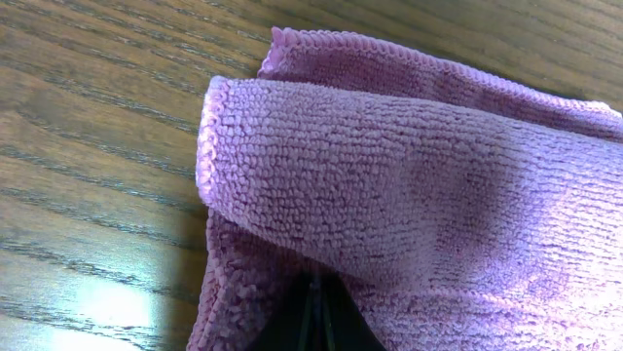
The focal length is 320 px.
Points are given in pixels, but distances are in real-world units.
How distant is the spot at <558, 48> from the spot at <92, 233>?
In the real scene, the spot at <92, 233> and the spot at <558, 48> are separated by 17.6cm, point to point.
From the camera, how far is the spot at <159, 325>?
The camera sees the spot at <159, 325> at a depth of 9.0cm.
Tell me how far into the scene the spot at <92, 233> sits, measured from the camera.
The scene depth at the spot at <92, 233> is 8.7cm.
For the log: distance between the spot at <310, 281> and the spot at <270, 281>?
The straight-line distance between the spot at <310, 281> and the spot at <270, 281> is 1.1cm.
Which one is closer up, the spot at <344, 134> or the spot at <558, 48>?
Of the spot at <344, 134> and the spot at <558, 48>, the camera is closer to the spot at <344, 134>.
